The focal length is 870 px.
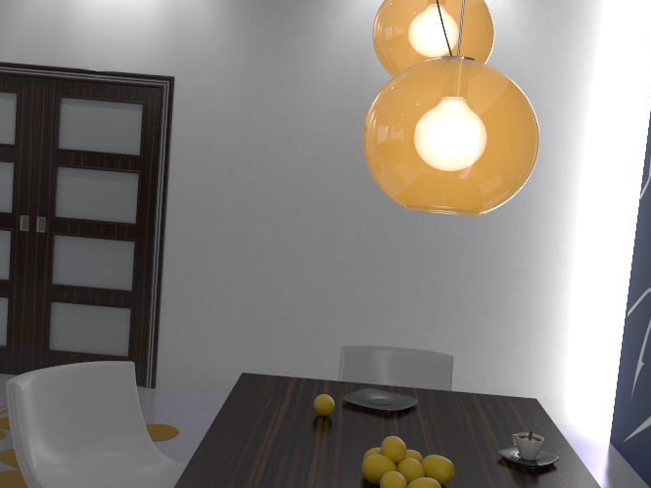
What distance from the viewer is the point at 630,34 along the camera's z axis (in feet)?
18.0

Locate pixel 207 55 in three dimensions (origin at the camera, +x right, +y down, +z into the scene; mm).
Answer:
(-758, -1210, 5614)

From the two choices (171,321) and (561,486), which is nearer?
(561,486)

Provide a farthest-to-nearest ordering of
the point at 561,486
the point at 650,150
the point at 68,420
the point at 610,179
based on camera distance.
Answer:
1. the point at 610,179
2. the point at 650,150
3. the point at 68,420
4. the point at 561,486

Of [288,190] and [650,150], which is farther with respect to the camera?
[288,190]

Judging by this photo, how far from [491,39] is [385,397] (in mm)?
1305

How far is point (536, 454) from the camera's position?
2509 mm

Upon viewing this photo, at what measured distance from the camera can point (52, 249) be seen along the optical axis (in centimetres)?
579

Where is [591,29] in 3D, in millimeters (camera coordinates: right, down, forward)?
(1687, -1358, 5486)

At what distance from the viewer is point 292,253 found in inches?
225

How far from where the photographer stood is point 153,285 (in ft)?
18.9

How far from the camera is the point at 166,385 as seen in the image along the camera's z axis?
582 cm

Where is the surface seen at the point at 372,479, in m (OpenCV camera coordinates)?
(0.12, 0.61, 2.22)

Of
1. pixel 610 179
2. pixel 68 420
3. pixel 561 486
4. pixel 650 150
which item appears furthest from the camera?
pixel 610 179

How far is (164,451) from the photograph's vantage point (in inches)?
182

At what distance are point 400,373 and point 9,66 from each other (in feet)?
11.3

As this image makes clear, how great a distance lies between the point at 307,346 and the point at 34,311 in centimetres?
184

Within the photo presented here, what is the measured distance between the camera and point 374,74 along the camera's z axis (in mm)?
5575

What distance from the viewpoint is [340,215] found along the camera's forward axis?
5.67 meters

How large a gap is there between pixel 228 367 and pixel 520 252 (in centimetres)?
207

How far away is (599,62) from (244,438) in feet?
13.0

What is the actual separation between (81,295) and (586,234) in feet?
11.0

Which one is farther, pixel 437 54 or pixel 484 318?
pixel 484 318
